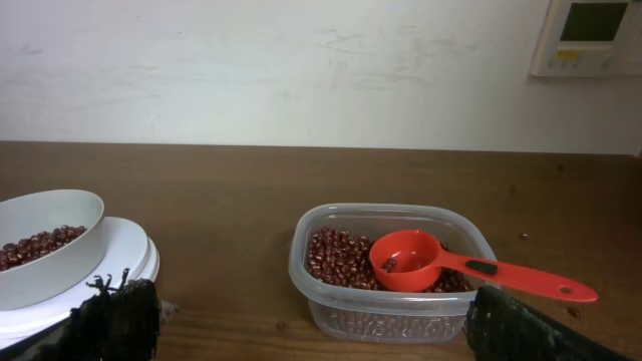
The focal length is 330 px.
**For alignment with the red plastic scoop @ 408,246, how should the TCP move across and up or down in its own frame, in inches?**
It's 3.2 in right and 4.2 in down in the gripper's frame.

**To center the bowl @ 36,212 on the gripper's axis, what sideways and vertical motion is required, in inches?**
The alignment correction needed for the bowl @ 36,212 in the gripper's frame is 10.9 in left and 3.5 in down.

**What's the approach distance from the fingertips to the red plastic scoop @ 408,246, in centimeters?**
17.3 cm along the approach axis.

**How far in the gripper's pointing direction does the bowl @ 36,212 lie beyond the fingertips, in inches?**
7.9 in forward.

